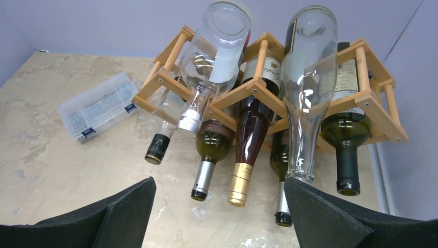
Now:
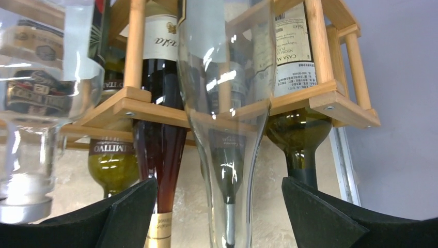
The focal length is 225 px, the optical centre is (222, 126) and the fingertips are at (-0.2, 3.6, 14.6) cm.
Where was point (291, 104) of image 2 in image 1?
[342, 103]
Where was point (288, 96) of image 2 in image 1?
[341, 99]
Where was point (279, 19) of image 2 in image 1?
[339, 68]
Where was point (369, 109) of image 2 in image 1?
[399, 125]
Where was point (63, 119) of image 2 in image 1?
[214, 93]
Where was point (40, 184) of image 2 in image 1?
[199, 117]
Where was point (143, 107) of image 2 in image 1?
[263, 88]
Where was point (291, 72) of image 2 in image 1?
[344, 95]
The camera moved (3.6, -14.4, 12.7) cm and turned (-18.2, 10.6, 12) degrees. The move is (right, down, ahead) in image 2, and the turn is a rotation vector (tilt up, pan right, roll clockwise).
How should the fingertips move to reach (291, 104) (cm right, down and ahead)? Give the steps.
Match in image 1: (342, 103)
Lens distortion: small
Corrected for the turn = (342, 103) rotated by (18.2, -10.6, -12) degrees = (287, 9)
Disparity in y = 9 − 104 = -95 px
Pixels from centre = 9 − 126 = -117 px
Depth = (focal length × move down − pixels from centre × move ahead) / disparity = (225 × (-14.4) − (-117) × 12.7) / (-95) = (-3240 − (-1485.9)) / (-95) = -1754.1 / (-95) = 18.5 cm
Right of the camera = (x − centre x) × depth / focal length = (291 − 222) × 18.5 / 225 = 5.7 cm
Down from the camera = (y − centre y) × depth / focal length = (104 − 126) × 18.5 / 225 = -1.8 cm
Offset = (right, down, depth) − fingertips = (5.7, -1.8, 18.5) − (-0.2, 3.6, 14.6) = (5.9, -5.4, 3.9) cm
Would closing now pinch that exact spot? no
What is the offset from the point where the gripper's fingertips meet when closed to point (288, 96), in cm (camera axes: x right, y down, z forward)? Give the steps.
Match in image 1: (341, 99)
Lens distortion: small
Corrected for the turn = (341, 99) rotated by (18.2, -10.6, -12) degrees = (286, 5)
Disparity in y = 5 − 96 = -91 px
Pixels from centre = 5 − 126 = -121 px
Depth = (focal length × move down − pixels from centre × move ahead) / disparity = (225 × (-14.4) − (-121) × 12.7) / (-91) = (-3240 − (-1536.7)) / (-91) = -1703.3 / (-91) = 18.7 cm
Right of the camera = (x − centre x) × depth / focal length = (288 − 222) × 18.7 / 225 = 5.5 cm
Down from the camera = (y − centre y) × depth / focal length = (96 − 126) × 18.7 / 225 = -2.5 cm
Offset = (right, down, depth) − fingertips = (5.5, -2.5, 18.7) − (-0.2, 3.6, 14.6) = (5.7, -6.1, 4.1) cm
Would closing now pinch that exact spot? no
